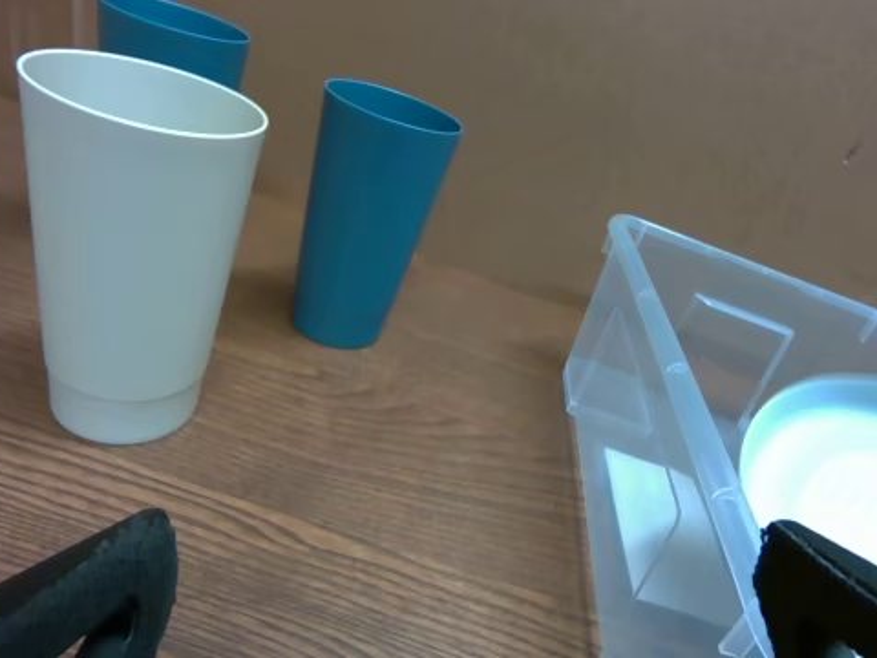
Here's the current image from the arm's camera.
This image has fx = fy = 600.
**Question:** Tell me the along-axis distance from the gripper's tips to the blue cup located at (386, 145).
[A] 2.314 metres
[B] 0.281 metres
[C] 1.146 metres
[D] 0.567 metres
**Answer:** B

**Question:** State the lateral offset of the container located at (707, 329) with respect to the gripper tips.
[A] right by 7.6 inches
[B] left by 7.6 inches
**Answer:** A

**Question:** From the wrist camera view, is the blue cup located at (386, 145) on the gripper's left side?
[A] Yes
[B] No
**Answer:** A

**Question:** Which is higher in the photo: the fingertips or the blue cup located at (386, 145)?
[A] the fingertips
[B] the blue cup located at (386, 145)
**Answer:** B

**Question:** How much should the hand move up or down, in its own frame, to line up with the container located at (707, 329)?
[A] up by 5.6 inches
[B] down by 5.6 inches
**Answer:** B

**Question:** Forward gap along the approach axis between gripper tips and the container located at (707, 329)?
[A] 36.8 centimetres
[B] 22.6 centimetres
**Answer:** A

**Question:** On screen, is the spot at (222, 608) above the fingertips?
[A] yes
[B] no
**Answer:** B

